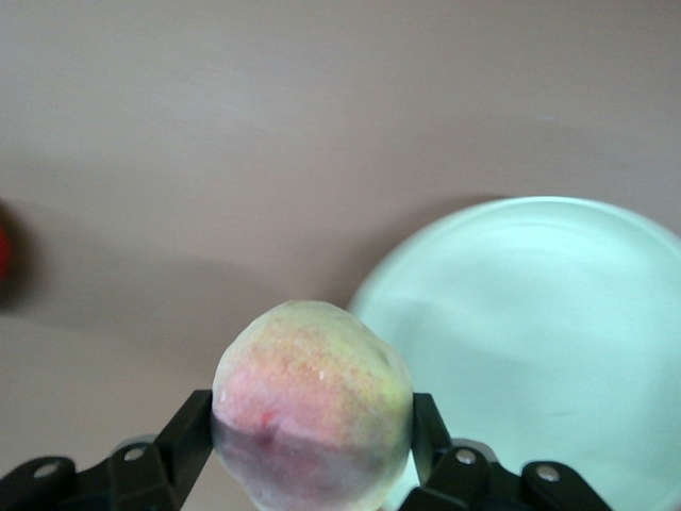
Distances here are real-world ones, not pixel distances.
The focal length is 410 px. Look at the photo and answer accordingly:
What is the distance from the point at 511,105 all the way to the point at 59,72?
27.3 centimetres

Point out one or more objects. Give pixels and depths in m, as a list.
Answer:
- peach-like fruit [312, 399]: 0.125 m

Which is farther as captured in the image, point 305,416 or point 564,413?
point 564,413

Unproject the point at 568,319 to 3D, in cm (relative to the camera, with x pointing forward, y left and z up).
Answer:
(25.1, -13.8, -3.8)

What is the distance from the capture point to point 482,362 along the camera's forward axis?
0.844 ft

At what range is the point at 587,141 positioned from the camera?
0.239 meters

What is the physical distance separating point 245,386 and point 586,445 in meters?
0.243

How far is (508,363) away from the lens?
257 millimetres

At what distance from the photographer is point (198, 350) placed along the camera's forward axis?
27.4 cm

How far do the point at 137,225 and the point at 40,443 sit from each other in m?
0.179

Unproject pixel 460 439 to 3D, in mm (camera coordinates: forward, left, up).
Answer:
(266, -76, -118)

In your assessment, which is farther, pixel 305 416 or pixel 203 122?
pixel 203 122

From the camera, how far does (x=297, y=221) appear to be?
0.256 metres

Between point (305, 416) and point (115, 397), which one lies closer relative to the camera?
point (305, 416)

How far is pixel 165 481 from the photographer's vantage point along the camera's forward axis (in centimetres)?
9.8

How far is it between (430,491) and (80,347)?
27.4cm

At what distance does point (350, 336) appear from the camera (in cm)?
14.0

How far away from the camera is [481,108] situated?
0.785 ft
